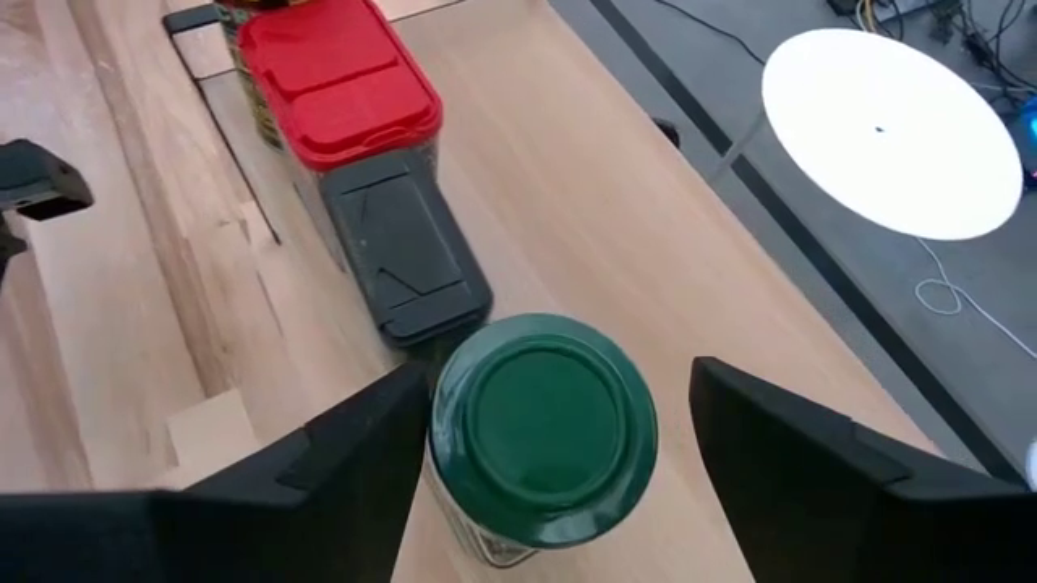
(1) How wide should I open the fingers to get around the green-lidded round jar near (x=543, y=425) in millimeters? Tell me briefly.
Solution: Maybe 44 millimetres.
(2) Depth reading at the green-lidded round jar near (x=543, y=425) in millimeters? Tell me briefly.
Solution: Estimated at 100 millimetres.
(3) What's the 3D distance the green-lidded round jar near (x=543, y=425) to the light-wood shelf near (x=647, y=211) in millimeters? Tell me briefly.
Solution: Around 185 millimetres, point to point.
